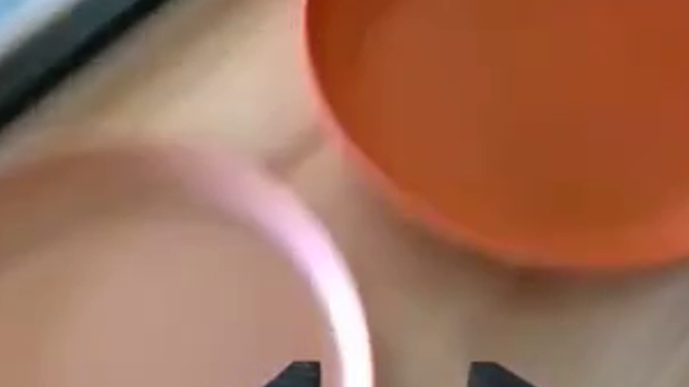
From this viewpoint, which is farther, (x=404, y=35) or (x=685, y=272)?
(x=404, y=35)

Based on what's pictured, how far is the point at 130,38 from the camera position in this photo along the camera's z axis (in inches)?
12.65

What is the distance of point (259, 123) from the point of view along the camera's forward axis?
0.989 ft

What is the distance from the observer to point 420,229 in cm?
28.0

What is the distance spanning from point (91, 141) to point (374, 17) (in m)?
0.124

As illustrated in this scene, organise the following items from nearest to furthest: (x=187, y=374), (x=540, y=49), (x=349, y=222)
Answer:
(x=187, y=374) < (x=349, y=222) < (x=540, y=49)

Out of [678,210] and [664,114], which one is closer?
[678,210]

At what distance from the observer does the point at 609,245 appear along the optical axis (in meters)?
0.249

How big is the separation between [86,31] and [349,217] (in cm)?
13.3

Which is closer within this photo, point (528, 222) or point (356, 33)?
point (528, 222)

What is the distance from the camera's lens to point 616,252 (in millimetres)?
244

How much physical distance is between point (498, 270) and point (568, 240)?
2.9 centimetres

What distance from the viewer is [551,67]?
11.89 inches

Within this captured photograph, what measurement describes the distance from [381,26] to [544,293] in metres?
0.124

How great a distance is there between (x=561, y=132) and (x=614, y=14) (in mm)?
61

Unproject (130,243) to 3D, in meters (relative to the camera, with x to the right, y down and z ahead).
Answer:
(-0.081, 0.019, 0.281)

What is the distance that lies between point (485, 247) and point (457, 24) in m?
0.107

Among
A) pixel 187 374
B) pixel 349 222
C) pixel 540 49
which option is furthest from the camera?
pixel 540 49

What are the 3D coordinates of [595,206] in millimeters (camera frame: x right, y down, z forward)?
(90, 5, 269)

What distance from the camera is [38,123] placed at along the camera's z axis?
0.305 m

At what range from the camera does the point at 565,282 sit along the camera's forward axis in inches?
10.59

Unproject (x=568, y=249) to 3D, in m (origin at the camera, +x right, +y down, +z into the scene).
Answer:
(0.074, 0.019, 0.249)

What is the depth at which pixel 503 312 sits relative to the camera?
0.868 ft
